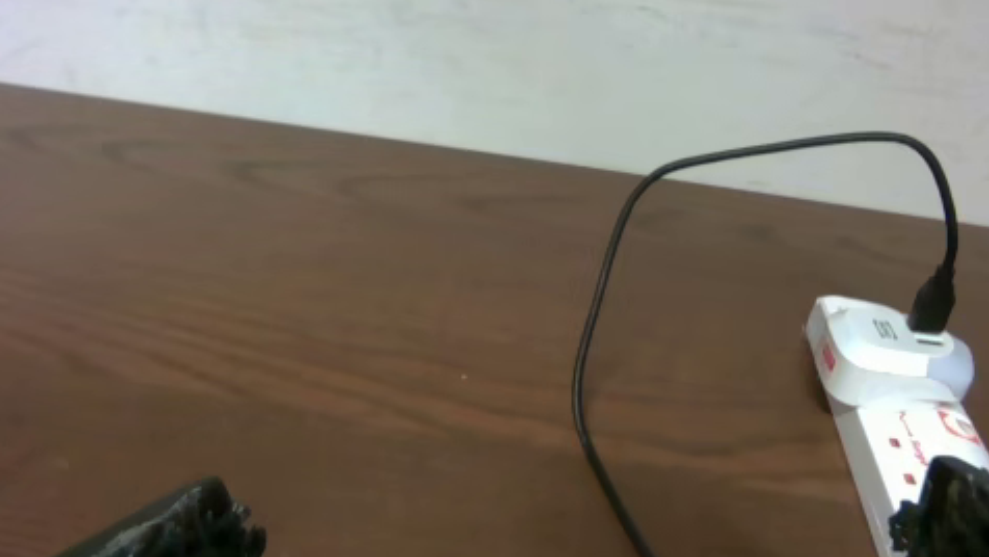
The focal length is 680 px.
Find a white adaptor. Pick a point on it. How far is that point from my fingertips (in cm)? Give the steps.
Where the fingertips would meet: at (559, 533), depth ≈ 9.5 cm
White adaptor: at (896, 373), depth ≈ 33.5 cm
Ahead = object depth - fingertip depth = 33.5 - 9.5 = 24.0 cm
Right of the fingertips ≈ 16.7 cm
Down from the fingertips ≈ 0.9 cm
Straight-line distance = sqrt(ahead^2 + right^2 + down^2) = sqrt(24.0^2 + 16.7^2 + 0.9^2) = 29.3 cm
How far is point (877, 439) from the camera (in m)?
0.318
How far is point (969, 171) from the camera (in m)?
0.576
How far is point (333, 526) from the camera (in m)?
0.277
